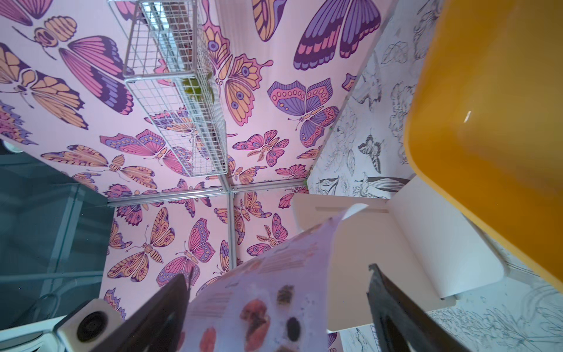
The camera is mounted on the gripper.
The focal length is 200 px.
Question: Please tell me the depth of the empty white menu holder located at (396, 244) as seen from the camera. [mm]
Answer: 318

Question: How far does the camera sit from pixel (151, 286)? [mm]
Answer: 828

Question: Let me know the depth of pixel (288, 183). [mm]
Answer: 1037

